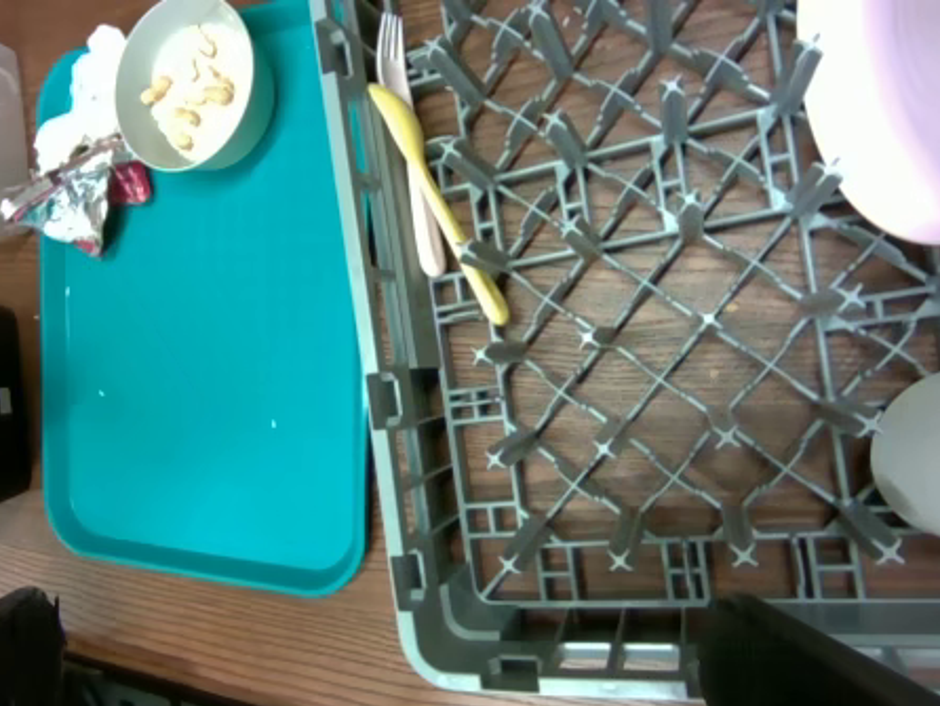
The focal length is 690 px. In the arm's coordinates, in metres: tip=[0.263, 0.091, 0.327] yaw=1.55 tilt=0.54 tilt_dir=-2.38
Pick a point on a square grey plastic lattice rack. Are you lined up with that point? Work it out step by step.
Square grey plastic lattice rack: at (622, 439)
Where the gripper would land: (603, 409)
Error right in the image ≈ 0.011 m
Error up in the image ≈ -0.017 m
Image right, in the arm's axes = (cos(yaw), sin(yaw)) = (cos(1.55), sin(1.55)) = (0.021, 1.000)
Image up, in the arm's axes = (-sin(yaw), cos(yaw)) = (-1.000, 0.021)
Move = error right × image right + error up × image up = 0.011 × (0.021, 1.000) + (-0.017) × (-1.000, 0.021) = (0.017, 0.011) m
Target = tip + move = (0.263, 0.091) + (0.017, 0.011) = (0.280, 0.102) m
Distance to move = √(0.017² + 0.011²) = 0.02025 m
Lined up (within 0.02 m)? 0.02025 ≥ 0.02, so no
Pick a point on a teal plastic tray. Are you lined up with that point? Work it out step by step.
Teal plastic tray: at (205, 414)
Where the gripper would land: (603, 409)
Error right in the image ≈ -0.290 m
Error up in the image ≈ -0.018 m
Image right, in the arm's axes = (cos(yaw), sin(yaw)) = (cos(1.55), sin(1.55)) = (0.021, 1.000)
Image up, in the arm's axes = (-sin(yaw), cos(yaw)) = (-1.000, 0.021)
Move = error right × image right + error up × image up = -0.290 × (0.021, 1.000) + (-0.018) × (-1.000, 0.021) = (0.012, -0.290) m
Target = tip + move = (0.263, 0.091) + (0.012, -0.290) = (0.275, -0.199) m
Distance to move = √(0.012² + (-0.290)²) = 0.290 m
Lined up (within 0.02 m)? 0.290 ≥ 0.02, so no
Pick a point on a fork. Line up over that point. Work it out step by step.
Fork: at (393, 74)
Where the gripper would land: (603, 409)
Error right in the image ≈ -0.123 m
Error up in the image ≈ 0.199 m
Image right, in the arm's axes = (cos(yaw), sin(yaw)) = (cos(1.55), sin(1.55)) = (0.021, 1.000)
Image up, in the arm's axes = (-sin(yaw), cos(yaw)) = (-1.000, 0.021)
Move = error right × image right + error up × image up = -0.123 × (0.021, 1.000) + 0.199 × (-1.000, 0.021) = (-0.202, -0.119) m
Target = tip + move = (0.263, 0.091) + (-0.202, -0.119) = (0.061, -0.028) m
Distance to move = √((-0.202)² + (-0.119)²) = 0.234 m
Lined up already (within 0.02 m)? 0.234 ≥ 0.02, so no
